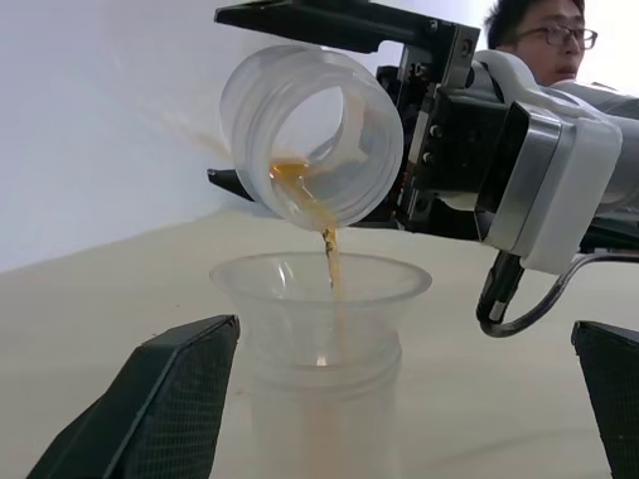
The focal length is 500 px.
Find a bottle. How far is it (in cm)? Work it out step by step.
Position in the image: (287, 116)
Opposite edges: (283, 46), (346, 225)
Size in pixels = √((346 − 283)² + (225 − 46)²) = 190 px
Physical size ≈ 6.5 cm
Distance = focal length × physical size / size in pixels = 500 × 6.5 / 190 = 17.1 cm
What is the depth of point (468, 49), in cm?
16.5
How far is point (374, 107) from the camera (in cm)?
16.6
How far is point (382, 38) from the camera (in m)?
0.167
